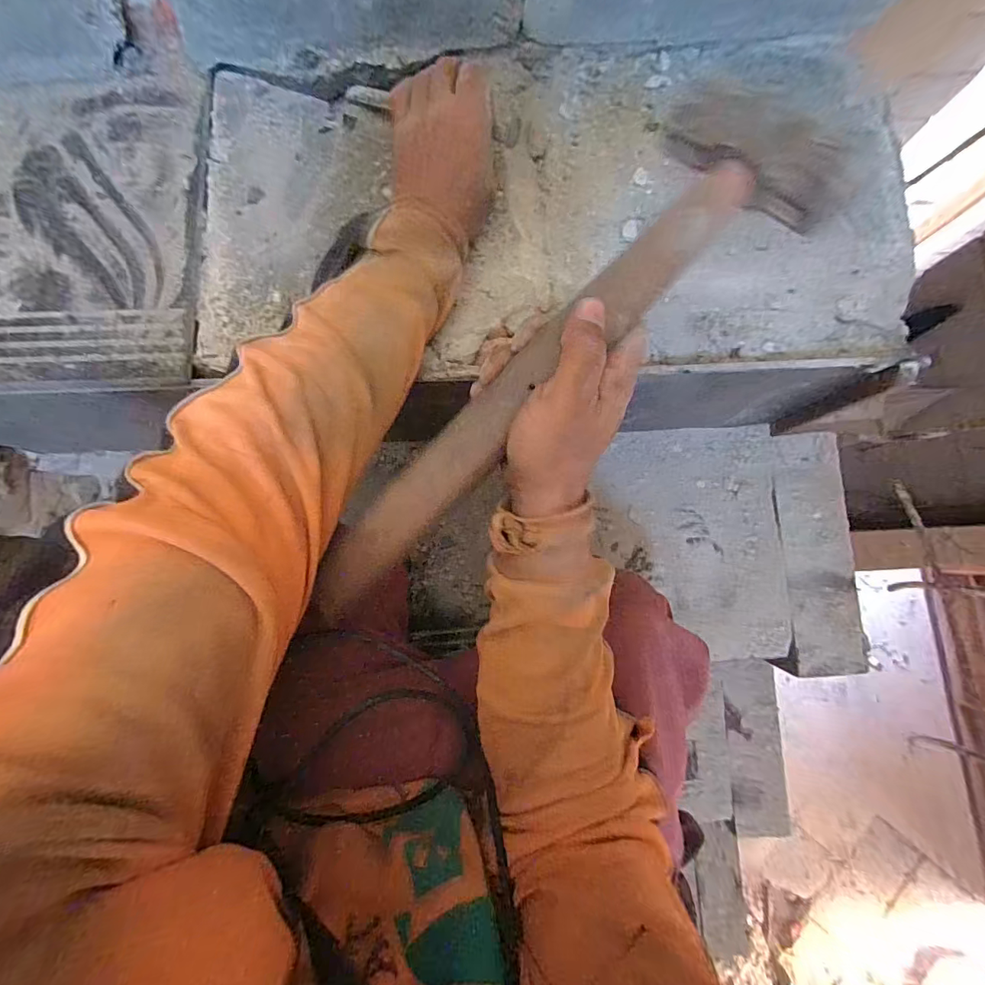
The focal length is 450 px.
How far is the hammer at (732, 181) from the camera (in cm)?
25.3
